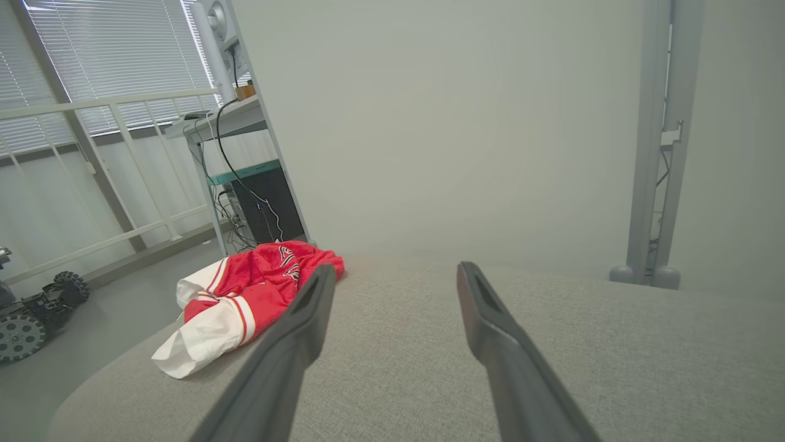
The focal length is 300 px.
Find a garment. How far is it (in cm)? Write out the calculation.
Location: (246, 295)
Edge pixels: (171, 335), (325, 250)
Span in pixels = sqrt((325 - 171)^2 + (335 - 250)^2) = 176 px
True span ≈ 25.0 cm
Depth = focal length * true span / span in pixels = 300 * 25.0 / 176 = 42.6 cm
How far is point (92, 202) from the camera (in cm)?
182.9
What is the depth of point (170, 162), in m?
2.132
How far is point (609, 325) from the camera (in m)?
0.279
